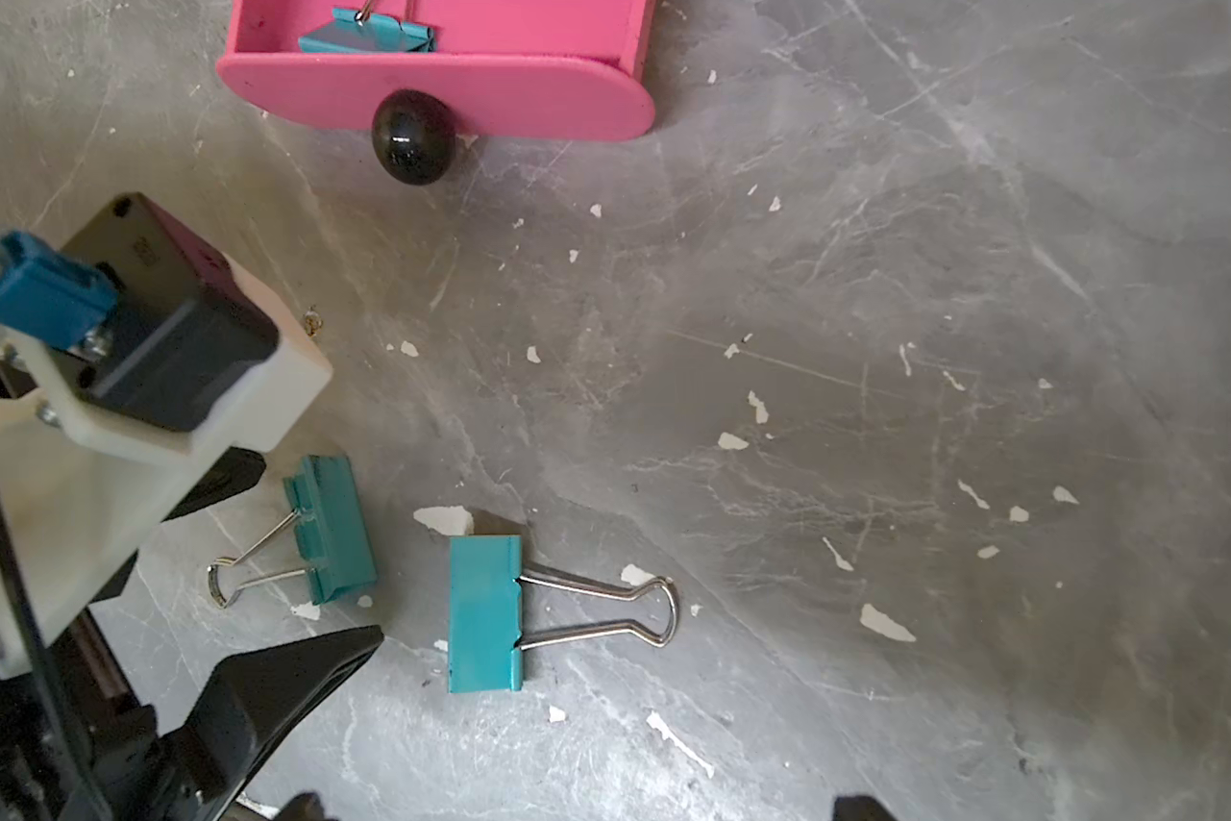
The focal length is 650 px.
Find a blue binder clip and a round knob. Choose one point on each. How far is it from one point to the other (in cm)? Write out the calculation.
Blue binder clip: pixel (490, 574), depth ≈ 23.1 cm
Round knob: pixel (413, 126), depth ≈ 23.5 cm
Difference across the image ≈ 15.3 cm
Depth difference = 23.5 - 23.1 = 0.4 cm
Straight-line distance = sqrt(difference across the image^2 + depth difference^2) = sqrt(15.3^2 + 0.4^2) = 15.3 cm
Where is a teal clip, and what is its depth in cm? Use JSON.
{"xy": [324, 494], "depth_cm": 25.6}
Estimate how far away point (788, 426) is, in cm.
21.7
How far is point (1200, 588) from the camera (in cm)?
18.0
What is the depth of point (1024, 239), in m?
0.202
